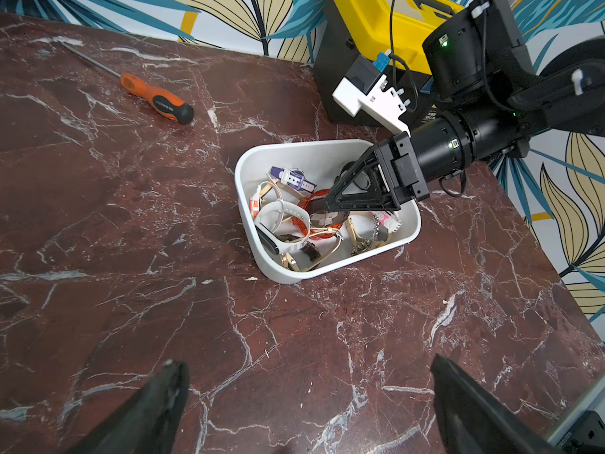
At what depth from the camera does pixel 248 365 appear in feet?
0.875

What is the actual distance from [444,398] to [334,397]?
231 mm

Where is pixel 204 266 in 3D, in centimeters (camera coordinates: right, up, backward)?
(-11.2, -4.3, -29.5)

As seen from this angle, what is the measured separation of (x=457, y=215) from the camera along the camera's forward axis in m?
0.499

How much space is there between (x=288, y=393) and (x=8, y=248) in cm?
29.9

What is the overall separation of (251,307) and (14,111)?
1.130 ft

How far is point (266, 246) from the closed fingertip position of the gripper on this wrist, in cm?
19.6

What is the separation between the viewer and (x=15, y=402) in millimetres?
204

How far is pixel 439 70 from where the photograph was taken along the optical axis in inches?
9.77

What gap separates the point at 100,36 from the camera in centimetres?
38.7

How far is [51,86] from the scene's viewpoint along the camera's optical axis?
328mm

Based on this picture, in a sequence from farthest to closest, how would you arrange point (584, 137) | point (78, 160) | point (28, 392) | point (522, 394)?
point (584, 137), point (522, 394), point (78, 160), point (28, 392)

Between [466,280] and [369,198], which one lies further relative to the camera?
[466,280]

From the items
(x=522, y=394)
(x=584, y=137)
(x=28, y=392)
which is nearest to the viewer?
(x=28, y=392)

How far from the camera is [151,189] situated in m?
0.313

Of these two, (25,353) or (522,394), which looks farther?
(522,394)

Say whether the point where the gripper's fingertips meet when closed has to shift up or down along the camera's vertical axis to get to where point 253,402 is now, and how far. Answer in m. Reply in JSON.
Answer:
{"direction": "down", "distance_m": 0.114}

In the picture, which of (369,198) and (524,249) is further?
(524,249)

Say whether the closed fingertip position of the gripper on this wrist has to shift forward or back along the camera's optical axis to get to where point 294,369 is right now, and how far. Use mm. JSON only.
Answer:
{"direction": "forward", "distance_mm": 185}

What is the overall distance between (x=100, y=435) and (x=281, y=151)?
30.2 cm

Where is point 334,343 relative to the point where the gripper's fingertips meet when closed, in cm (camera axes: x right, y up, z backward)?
(3.7, -8.2, -21.1)

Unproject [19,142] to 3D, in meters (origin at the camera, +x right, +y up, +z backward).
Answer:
(-0.311, 0.087, -0.286)

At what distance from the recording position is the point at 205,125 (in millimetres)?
382

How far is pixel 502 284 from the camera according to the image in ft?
1.497

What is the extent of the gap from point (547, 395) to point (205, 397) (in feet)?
1.634

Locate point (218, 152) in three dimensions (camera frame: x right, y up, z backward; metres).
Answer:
(-0.121, 0.100, -0.369)

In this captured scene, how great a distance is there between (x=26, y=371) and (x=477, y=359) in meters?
0.510
